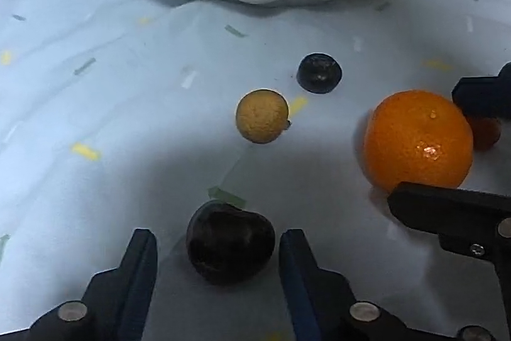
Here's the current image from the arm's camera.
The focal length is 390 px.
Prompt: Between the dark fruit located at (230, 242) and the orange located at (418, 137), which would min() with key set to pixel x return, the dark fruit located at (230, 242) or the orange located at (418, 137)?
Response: the dark fruit

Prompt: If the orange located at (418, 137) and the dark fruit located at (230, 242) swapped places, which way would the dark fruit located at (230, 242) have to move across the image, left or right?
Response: right

